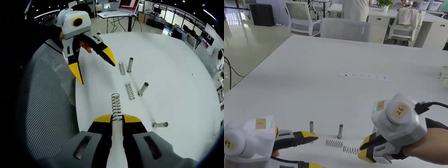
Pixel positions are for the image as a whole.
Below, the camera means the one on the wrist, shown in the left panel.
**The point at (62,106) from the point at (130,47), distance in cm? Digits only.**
38.3

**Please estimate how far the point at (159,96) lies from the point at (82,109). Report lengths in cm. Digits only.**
23.8

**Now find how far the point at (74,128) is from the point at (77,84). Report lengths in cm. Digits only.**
14.5

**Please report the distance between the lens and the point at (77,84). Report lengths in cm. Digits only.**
23.3

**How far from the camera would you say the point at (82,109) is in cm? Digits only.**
18.7

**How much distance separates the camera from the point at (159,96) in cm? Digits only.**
20.3

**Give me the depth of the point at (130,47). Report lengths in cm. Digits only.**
34.3

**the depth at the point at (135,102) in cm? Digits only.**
19.8

